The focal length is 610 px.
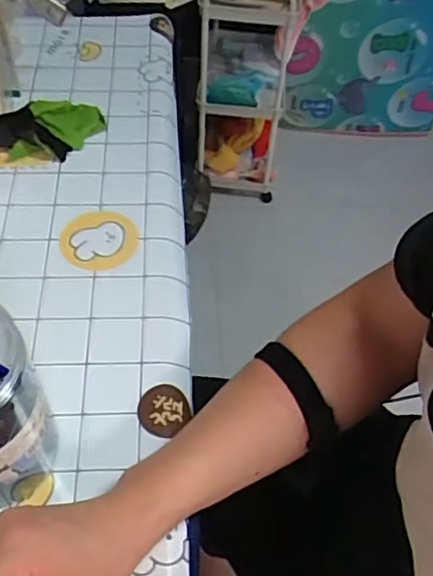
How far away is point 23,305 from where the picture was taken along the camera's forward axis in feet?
1.892

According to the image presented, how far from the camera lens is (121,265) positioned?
61.3 cm

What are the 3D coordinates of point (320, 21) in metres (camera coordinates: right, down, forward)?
(0.279, -0.720, 1.662)

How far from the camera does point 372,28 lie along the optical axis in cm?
176.2

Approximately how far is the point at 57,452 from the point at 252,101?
4.138 ft

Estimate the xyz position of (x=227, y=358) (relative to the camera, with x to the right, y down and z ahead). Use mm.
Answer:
(34, 216, 1848)

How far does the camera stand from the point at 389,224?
1.937 meters

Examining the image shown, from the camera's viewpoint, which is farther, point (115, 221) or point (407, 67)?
point (407, 67)

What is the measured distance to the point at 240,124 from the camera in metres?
1.711

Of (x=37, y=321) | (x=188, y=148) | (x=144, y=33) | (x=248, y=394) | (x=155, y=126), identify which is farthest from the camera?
(x=188, y=148)

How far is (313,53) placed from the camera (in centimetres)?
175.2

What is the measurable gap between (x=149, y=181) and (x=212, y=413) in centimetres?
32.8

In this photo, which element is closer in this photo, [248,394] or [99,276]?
[248,394]

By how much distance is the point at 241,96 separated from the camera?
1561mm

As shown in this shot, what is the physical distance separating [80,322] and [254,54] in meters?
1.365

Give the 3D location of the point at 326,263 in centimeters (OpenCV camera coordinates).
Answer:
(34.5, -7.6, 191.6)

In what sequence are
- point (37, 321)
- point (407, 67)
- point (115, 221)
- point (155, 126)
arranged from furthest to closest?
point (407, 67), point (155, 126), point (115, 221), point (37, 321)

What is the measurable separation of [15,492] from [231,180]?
137.8cm

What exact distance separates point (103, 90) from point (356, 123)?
135.1 centimetres

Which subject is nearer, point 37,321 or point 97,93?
point 37,321

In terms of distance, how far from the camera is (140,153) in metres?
0.719

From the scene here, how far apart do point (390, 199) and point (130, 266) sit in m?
1.467

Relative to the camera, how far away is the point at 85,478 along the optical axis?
485 millimetres
